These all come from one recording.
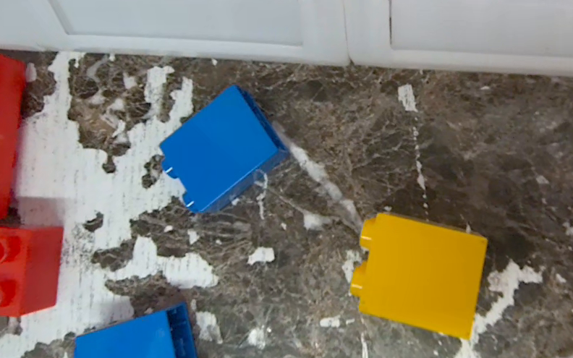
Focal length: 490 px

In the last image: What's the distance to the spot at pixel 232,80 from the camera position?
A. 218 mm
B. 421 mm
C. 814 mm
A
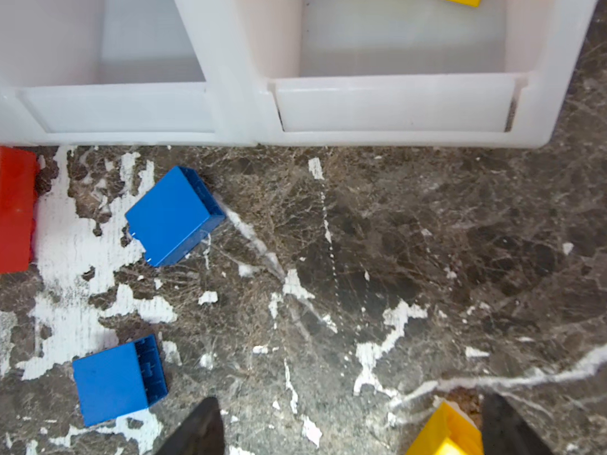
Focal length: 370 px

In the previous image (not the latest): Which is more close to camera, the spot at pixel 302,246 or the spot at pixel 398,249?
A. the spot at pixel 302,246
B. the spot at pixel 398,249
B
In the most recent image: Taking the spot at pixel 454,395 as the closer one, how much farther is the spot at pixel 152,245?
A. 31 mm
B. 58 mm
A
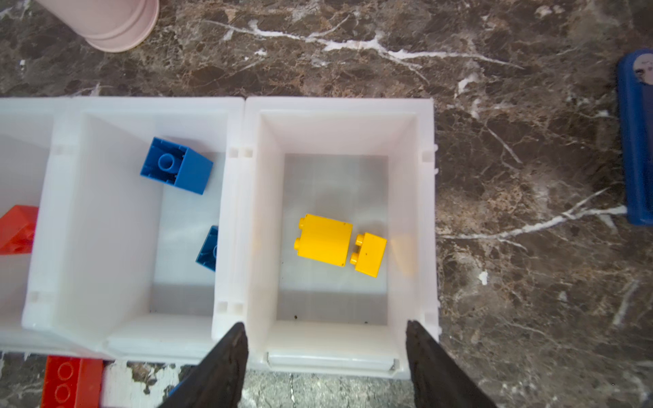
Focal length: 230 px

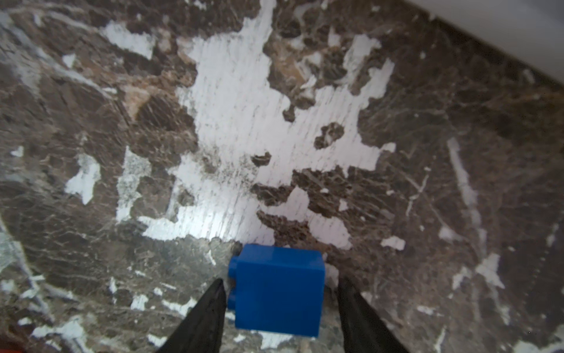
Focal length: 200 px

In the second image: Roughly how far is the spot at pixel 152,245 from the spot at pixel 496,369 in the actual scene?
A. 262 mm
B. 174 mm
B
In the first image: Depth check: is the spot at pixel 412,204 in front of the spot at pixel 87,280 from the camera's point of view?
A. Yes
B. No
A
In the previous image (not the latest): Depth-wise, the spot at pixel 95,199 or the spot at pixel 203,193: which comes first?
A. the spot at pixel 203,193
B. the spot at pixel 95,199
B
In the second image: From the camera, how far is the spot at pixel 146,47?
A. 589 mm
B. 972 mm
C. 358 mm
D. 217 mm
D
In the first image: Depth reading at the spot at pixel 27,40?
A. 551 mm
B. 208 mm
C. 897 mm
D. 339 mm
B
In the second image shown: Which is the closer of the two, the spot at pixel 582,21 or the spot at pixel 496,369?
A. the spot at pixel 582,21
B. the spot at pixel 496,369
A
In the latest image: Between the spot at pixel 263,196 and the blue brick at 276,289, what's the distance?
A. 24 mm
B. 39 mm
B
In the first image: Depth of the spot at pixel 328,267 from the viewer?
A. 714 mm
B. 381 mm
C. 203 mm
C
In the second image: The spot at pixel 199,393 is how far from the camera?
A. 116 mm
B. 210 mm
B
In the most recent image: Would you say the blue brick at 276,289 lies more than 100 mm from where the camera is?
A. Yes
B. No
B
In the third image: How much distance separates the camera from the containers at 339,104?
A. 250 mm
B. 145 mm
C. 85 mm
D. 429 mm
B
